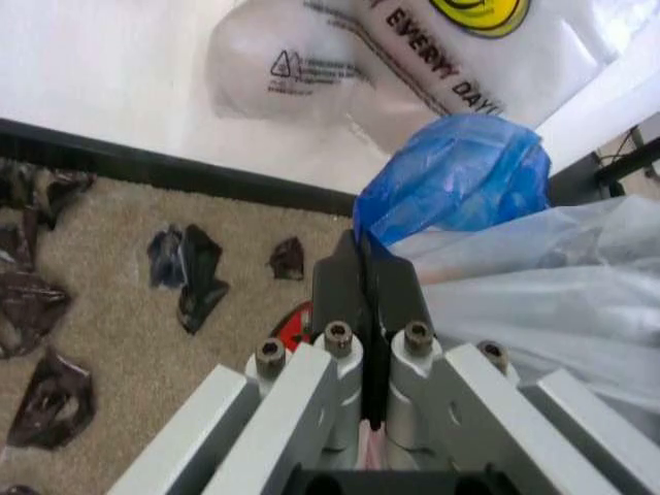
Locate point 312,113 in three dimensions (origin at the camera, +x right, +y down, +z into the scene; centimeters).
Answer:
(-1.5, -10.3, 33.2)

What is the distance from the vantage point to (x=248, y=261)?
0.485m

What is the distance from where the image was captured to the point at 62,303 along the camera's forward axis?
0.351 meters

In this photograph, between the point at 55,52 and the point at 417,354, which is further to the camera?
the point at 55,52

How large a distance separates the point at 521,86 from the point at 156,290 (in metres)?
0.427

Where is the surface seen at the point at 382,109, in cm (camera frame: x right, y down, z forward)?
(5.5, -10.9, 34.3)

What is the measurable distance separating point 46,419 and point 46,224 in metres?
0.152

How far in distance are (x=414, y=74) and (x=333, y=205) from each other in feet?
0.921

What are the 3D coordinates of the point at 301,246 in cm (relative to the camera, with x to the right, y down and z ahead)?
(-4.3, -0.6, 54.2)

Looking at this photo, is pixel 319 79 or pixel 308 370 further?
pixel 319 79

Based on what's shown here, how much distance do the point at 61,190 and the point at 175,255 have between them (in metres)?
0.131

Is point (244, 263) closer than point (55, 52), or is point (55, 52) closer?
point (55, 52)

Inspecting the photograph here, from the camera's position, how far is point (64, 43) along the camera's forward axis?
277 millimetres

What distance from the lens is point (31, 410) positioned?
1.037 ft

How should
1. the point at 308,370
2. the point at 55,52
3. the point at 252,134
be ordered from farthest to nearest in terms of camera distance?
the point at 252,134, the point at 55,52, the point at 308,370

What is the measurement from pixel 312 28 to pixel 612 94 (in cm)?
45.1

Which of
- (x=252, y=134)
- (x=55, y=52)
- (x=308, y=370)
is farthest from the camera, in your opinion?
(x=252, y=134)

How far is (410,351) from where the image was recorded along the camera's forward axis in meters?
0.090

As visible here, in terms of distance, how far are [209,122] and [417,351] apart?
0.349 m

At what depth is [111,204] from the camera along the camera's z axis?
0.401 m

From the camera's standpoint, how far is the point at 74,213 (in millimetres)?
377

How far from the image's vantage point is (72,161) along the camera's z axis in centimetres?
37.6

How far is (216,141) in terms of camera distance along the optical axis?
40.1cm
